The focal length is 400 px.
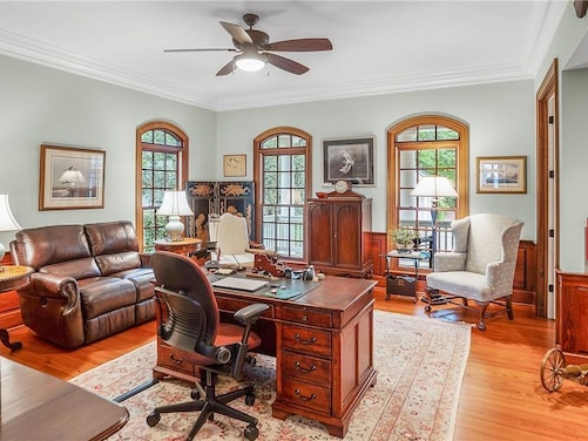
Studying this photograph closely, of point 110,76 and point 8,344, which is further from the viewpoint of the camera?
point 110,76

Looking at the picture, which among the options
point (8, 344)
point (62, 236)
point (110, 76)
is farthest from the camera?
point (110, 76)

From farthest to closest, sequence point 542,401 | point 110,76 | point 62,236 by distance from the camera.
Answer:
point 110,76
point 62,236
point 542,401

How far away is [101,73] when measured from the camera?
4920 mm

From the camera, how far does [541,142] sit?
15.3 feet

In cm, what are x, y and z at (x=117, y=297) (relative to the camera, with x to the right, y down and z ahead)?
(-173, 76, 393)

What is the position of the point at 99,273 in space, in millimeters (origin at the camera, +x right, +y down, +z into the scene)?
(-2138, 586, 4371)

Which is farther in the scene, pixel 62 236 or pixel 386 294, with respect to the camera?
pixel 386 294

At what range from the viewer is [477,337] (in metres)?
4.00

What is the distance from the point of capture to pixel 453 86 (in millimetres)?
5311

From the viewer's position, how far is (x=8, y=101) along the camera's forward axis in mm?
4026

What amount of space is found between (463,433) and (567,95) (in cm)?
264

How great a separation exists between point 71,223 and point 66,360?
1.87 m

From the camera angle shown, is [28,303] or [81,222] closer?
[28,303]

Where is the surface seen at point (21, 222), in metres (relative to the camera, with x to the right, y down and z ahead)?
(-2.89, 0.02, 4.21)

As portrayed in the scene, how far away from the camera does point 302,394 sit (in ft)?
8.00

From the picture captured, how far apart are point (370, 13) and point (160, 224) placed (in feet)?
13.4

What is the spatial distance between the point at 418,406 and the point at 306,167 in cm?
419

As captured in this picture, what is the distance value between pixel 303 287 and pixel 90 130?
3.66m

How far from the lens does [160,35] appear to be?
4.01 m

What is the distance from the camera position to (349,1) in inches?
131

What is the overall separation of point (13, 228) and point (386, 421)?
128 inches

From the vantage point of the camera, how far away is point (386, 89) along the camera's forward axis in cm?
565
